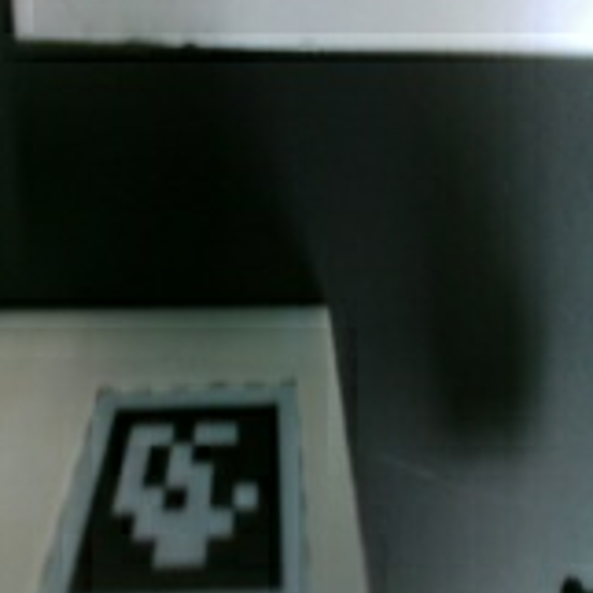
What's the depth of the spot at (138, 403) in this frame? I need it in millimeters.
Maybe 72 millimeters.
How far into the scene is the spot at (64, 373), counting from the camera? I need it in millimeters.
That's 76 millimeters.
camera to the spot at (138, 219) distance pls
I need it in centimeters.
It's 8.4 centimeters away.
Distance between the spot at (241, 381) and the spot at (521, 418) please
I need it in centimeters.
I get 4.7 centimeters.
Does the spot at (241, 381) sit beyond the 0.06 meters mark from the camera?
Yep.
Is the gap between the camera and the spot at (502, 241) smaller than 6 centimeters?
Nope.
